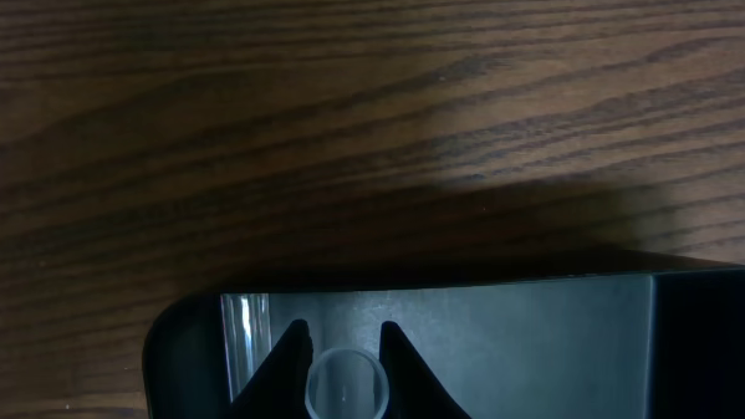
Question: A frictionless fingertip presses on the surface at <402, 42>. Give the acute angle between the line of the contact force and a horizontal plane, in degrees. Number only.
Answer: 90

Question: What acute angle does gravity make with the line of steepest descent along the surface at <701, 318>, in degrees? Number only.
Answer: 10

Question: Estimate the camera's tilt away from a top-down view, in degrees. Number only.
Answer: 10

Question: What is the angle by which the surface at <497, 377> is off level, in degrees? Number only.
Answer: 1

